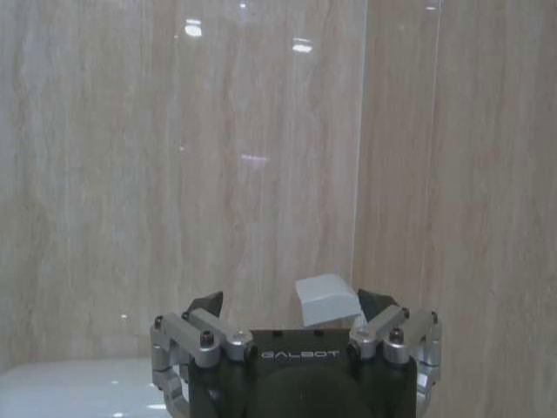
In this picture, how far from the camera is the surface at (369, 329)? Use a full sentence. Relative to the camera, the surface at (369, 329) sits at a depth of 143 mm.
From where this photo was taken, how far away is the surface at (533, 315)? Use a full sentence. The camera is separated from the surface at (533, 315) by 255 mm.
For the log: distance between the surface at (533, 315) and the surface at (231, 259)? Use a full sentence. The straight-line distance between the surface at (533, 315) and the surface at (231, 259) is 480 mm.
Work out how far the surface at (486, 158) is from the camera's viewpoint. Use a full sentence. The surface at (486, 158) appears at a camera distance of 311 mm.
Check whether the surface at (419, 328) lies at a greater depth than the surface at (524, 77). Return a boolean. false
Taking 90 mm as the threshold, is the surface at (426, 372) beyond it from the camera? Return a boolean. true
depth of the surface at (231, 259)
Use a full sentence. The photo places the surface at (231, 259) at a depth of 598 mm.
